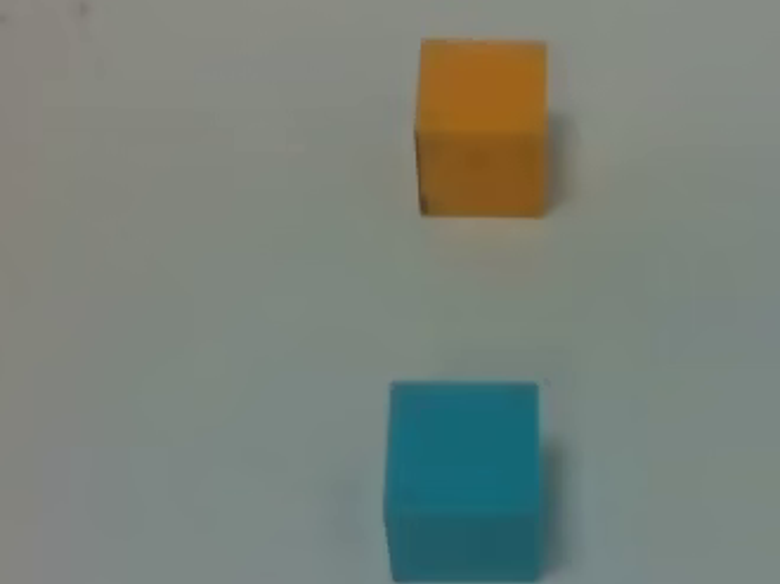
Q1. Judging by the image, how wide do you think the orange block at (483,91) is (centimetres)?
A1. Approximately 4.1 cm.

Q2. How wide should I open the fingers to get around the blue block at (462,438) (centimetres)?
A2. Approximately 4.1 cm.

